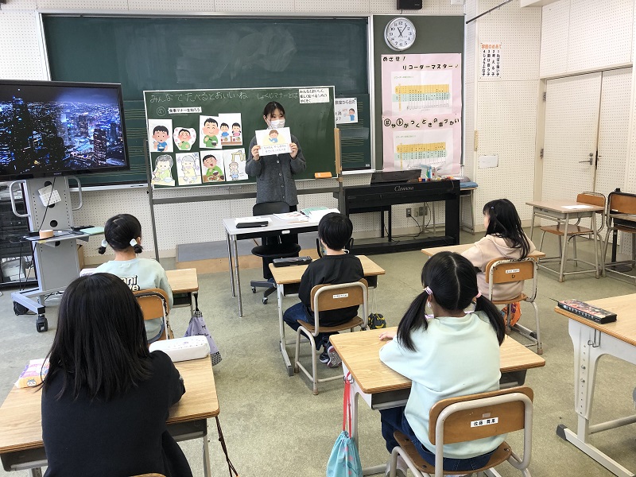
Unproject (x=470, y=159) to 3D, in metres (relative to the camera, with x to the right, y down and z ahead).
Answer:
(2.11, -1.10, 6.84)

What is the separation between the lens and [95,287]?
1.26 m

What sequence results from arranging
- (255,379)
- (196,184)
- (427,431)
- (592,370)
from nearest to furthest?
(427,431) < (592,370) < (255,379) < (196,184)

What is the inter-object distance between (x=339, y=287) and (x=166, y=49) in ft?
13.8

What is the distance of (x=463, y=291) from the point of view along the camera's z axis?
5.21 ft

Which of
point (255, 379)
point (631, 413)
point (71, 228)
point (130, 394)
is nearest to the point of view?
point (130, 394)

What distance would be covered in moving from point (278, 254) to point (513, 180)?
420 cm

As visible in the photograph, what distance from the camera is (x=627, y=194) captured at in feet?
15.0

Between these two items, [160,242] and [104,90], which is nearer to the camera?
[104,90]

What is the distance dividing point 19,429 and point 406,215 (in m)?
5.98

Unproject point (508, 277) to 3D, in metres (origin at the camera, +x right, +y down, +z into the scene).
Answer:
(1.21, 0.25, 3.14)

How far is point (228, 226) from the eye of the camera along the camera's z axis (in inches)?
166

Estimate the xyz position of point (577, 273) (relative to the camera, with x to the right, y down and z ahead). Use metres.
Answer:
(2.60, 0.35, 4.95)

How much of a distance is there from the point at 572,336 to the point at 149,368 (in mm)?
1876

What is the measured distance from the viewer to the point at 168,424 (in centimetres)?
150

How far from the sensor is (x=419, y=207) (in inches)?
275

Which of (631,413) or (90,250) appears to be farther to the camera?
(90,250)

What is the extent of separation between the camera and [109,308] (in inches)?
49.6

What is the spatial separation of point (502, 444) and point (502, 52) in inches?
243

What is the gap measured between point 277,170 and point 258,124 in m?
1.16

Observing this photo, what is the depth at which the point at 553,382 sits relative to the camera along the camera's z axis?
9.59 ft

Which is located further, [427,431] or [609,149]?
[609,149]

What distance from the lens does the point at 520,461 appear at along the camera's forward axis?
1597mm
